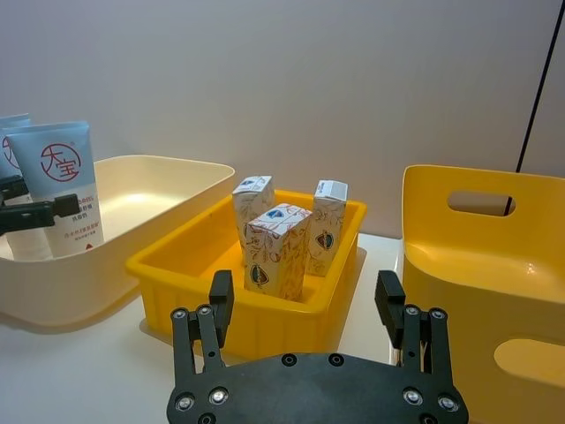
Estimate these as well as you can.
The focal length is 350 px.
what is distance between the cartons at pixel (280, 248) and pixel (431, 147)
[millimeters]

283 mm

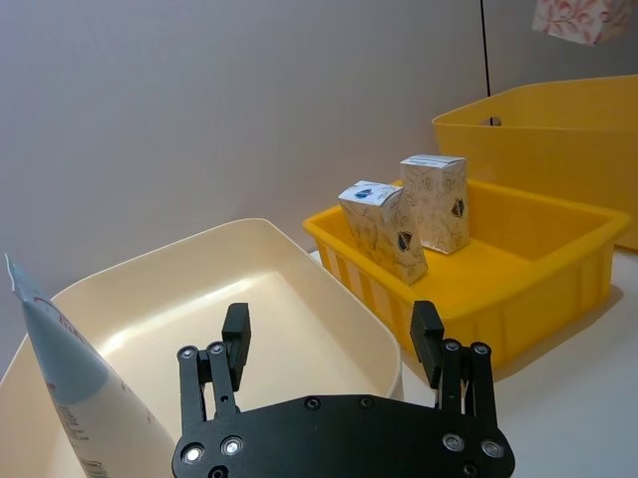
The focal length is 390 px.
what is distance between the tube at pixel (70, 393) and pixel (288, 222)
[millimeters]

348 mm

